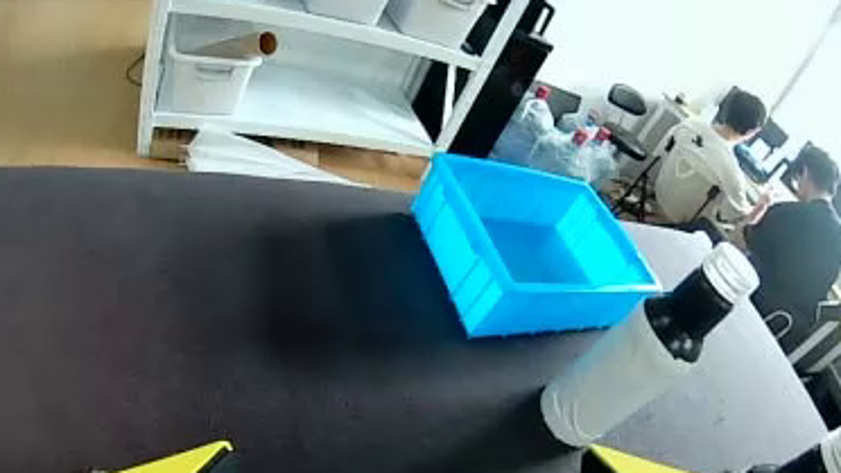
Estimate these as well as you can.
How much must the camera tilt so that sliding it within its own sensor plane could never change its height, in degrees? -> 54 deg
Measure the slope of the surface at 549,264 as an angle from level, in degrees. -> 2 deg
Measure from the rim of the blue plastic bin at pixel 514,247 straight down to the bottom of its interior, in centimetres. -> 6.7 cm
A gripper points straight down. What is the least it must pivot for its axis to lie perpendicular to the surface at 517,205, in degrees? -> 85 deg
